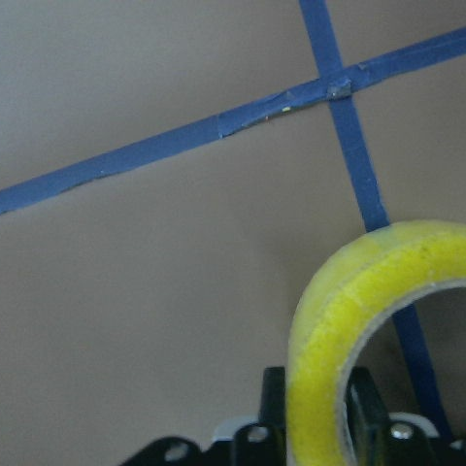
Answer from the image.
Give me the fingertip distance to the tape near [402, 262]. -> About 6.2 cm
